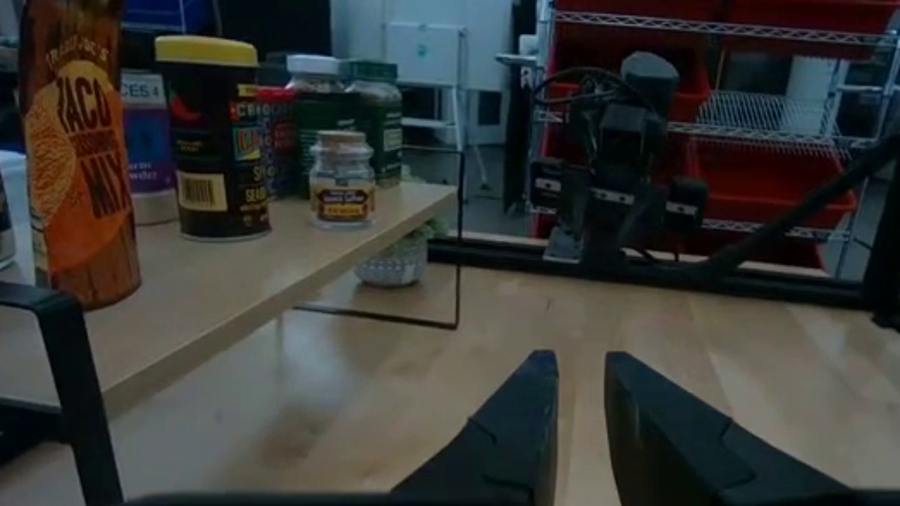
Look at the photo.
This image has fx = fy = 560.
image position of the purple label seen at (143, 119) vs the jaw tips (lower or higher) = higher
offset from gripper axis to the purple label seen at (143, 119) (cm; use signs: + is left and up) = (23, 3)
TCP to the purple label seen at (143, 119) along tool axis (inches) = 9
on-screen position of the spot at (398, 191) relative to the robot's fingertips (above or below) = above
